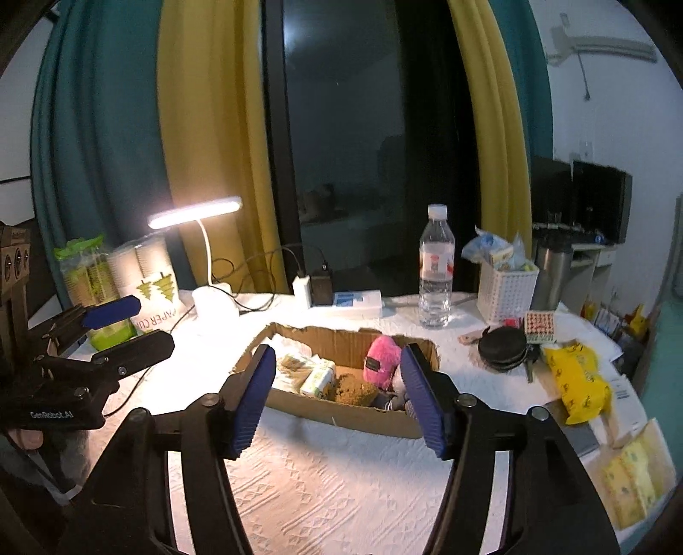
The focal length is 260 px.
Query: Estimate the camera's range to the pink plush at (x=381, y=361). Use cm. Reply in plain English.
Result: Along the camera's viewing axis, the pink plush at (x=381, y=361) is 33.6 cm out.
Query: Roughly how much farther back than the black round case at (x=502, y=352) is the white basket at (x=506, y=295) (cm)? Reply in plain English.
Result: The front-to-back separation from the black round case at (x=502, y=352) back to the white basket at (x=506, y=295) is 8.6 cm.
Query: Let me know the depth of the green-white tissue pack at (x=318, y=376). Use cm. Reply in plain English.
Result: The green-white tissue pack at (x=318, y=376) is at a depth of 32.8 cm.
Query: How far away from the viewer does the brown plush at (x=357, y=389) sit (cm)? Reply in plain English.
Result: From the viewpoint of this photo, the brown plush at (x=357, y=389) is 30.5 cm away.
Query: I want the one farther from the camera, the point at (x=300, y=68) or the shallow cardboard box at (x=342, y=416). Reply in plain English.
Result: Of the point at (x=300, y=68) and the shallow cardboard box at (x=342, y=416), the one sitting further away is the point at (x=300, y=68).
